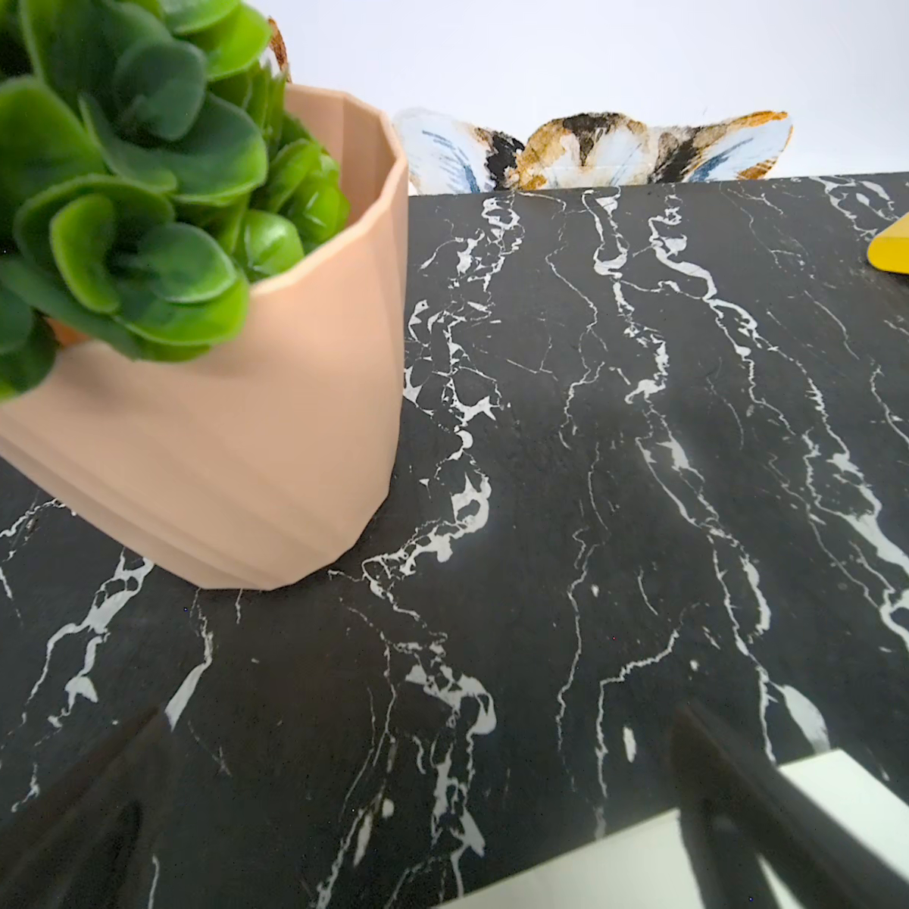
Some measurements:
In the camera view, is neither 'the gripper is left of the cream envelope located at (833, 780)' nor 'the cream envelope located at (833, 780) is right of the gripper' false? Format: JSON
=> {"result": "yes"}
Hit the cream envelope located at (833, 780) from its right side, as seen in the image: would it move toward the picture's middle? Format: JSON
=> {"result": "yes"}
